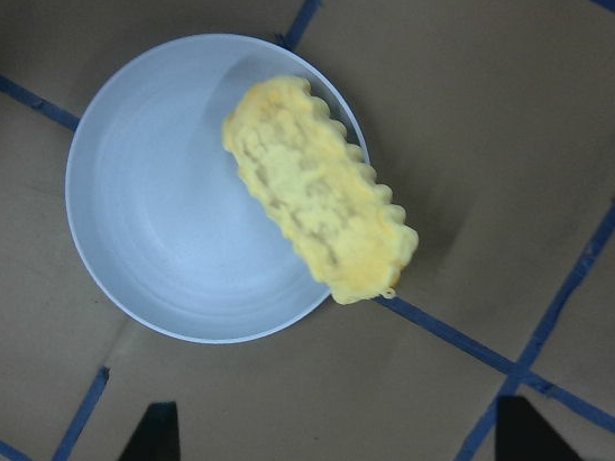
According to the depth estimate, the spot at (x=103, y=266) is 34.4 cm from the camera.
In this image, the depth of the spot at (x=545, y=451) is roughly 11.8 cm.
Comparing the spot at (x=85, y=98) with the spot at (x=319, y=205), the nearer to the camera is the spot at (x=319, y=205).
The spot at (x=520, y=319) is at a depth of 34.9 cm.
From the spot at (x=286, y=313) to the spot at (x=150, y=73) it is 18.0 cm.
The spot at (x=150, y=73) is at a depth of 33.8 cm.
